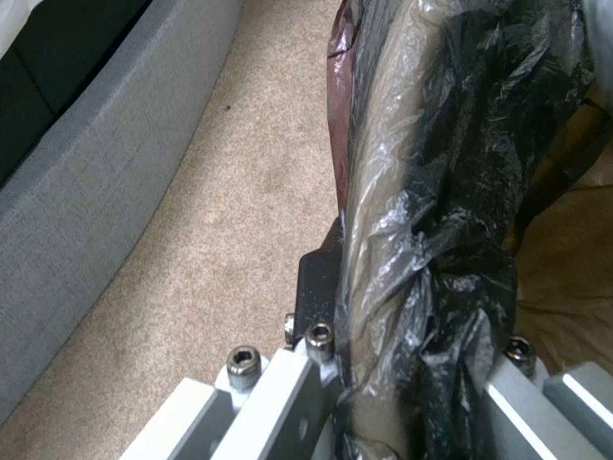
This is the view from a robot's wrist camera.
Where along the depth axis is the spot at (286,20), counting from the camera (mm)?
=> Approximately 952 mm
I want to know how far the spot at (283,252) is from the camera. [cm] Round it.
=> Approximately 64 cm
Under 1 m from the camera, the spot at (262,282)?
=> Yes
